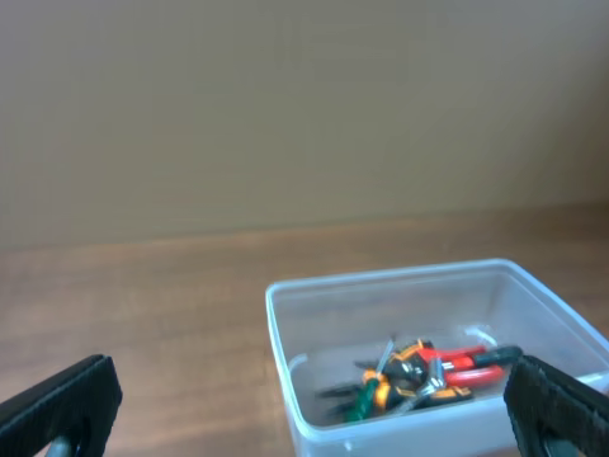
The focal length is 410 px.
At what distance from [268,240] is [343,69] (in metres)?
0.302

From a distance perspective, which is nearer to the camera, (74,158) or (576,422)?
(576,422)

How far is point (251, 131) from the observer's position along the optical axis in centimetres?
65.3

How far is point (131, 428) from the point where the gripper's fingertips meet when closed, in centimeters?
37.8

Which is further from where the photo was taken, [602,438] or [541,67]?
[541,67]

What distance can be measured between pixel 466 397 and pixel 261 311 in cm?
26.7

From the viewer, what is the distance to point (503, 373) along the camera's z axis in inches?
17.79

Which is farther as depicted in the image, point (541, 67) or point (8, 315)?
point (541, 67)

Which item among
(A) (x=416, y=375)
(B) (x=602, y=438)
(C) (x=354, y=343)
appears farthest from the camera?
(C) (x=354, y=343)

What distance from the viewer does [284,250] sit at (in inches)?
26.75

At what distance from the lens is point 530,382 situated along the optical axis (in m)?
0.084

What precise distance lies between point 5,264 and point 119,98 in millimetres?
302

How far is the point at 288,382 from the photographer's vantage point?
0.330 m

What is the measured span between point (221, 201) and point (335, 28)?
324mm

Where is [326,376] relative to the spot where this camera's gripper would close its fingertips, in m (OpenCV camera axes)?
(0.023, 0.130, 0.362)

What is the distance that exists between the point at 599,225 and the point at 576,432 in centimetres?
92.7

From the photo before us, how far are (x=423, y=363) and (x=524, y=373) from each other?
1.265 feet

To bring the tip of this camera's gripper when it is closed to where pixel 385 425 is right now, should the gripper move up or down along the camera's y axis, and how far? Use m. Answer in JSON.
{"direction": "down", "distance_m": 0.113}

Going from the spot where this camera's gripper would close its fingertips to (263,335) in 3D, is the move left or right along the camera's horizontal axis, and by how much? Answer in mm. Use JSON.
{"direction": "left", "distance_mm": 52}

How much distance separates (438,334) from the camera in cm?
52.0

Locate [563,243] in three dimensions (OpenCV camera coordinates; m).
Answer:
(0.478, 0.027, 0.739)

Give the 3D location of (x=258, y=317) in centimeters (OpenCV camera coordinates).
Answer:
(-6.0, 11.6, 53.8)

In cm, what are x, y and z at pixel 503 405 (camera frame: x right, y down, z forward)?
(15.7, 14.0, 31.8)

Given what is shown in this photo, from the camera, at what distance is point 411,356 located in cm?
45.6

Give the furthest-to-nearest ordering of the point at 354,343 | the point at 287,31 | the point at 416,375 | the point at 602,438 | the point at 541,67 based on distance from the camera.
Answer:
the point at 541,67
the point at 287,31
the point at 354,343
the point at 416,375
the point at 602,438

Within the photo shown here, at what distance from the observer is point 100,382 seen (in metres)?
0.090

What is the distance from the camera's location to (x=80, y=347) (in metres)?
0.483
